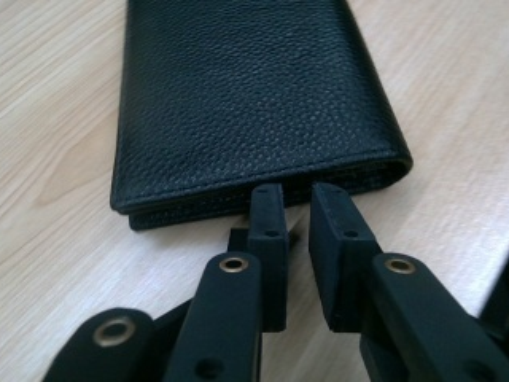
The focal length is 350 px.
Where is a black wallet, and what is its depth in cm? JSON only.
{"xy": [253, 104], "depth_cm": 10.4}
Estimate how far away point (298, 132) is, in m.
0.097
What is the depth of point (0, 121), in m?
0.150
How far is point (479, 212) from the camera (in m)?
0.113
